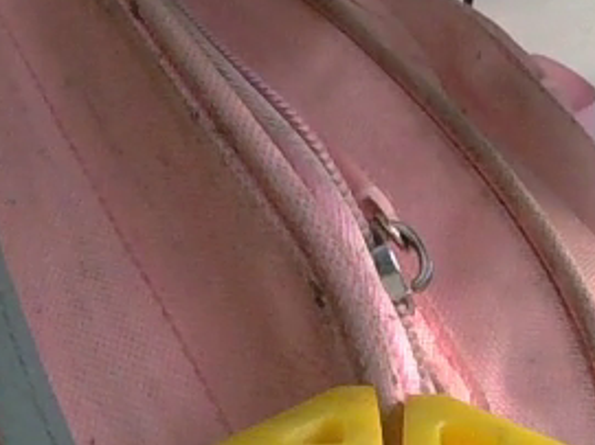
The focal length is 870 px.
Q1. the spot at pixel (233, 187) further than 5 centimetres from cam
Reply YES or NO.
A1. YES

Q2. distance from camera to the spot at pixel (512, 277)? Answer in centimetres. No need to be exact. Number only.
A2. 13

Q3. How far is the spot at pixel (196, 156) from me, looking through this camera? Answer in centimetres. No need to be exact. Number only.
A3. 13

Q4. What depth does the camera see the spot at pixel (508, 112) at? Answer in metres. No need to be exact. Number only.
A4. 0.16

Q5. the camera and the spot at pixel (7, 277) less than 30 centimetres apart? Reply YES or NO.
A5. YES

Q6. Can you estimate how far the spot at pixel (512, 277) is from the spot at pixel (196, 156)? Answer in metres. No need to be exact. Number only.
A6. 0.05

